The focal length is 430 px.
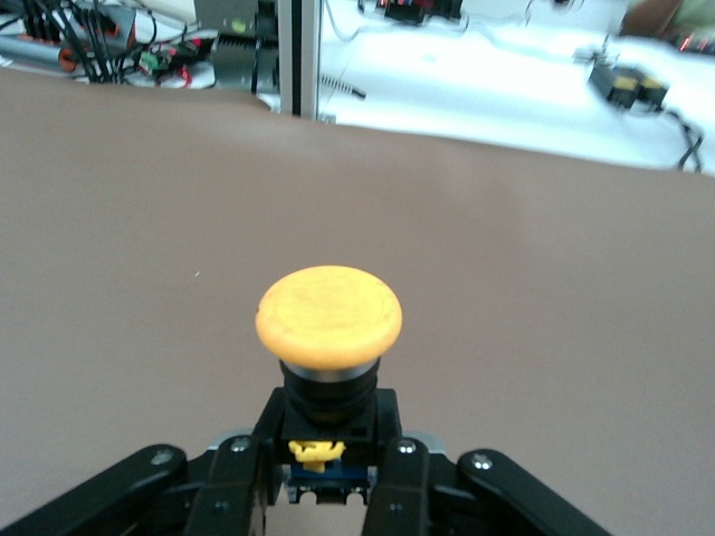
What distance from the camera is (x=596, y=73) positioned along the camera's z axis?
0.768 meters

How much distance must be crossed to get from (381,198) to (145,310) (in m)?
0.229

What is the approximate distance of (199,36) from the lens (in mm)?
664

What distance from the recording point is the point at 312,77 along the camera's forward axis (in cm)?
47.4

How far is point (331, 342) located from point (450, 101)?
619 mm

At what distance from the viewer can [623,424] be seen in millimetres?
266

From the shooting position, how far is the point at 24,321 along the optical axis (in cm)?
27.8

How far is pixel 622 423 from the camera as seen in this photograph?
0.876 feet

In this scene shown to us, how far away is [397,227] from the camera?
387 millimetres

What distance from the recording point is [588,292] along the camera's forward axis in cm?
35.1

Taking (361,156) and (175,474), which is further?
(361,156)

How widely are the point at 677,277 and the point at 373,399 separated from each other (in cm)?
37.0

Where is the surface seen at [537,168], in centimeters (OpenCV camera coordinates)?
(20.2, -12.0, 49.3)

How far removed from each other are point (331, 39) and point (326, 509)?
0.801m

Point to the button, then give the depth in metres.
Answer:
(329, 335), 0.107 metres

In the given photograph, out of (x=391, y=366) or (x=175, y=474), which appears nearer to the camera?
(x=175, y=474)

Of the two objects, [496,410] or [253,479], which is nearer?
[253,479]

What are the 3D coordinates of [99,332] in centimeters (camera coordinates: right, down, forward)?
(-16.8, 3.8, 27.7)
